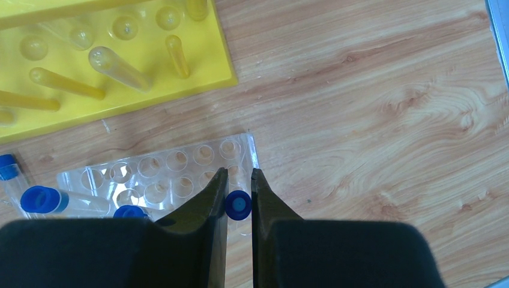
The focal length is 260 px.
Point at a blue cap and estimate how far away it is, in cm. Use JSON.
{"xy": [237, 205], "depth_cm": 12.3}
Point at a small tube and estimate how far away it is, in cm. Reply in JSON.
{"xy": [43, 77], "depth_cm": 12.2}
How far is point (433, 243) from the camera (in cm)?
24.6
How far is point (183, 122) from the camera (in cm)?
21.0
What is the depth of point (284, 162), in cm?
22.3
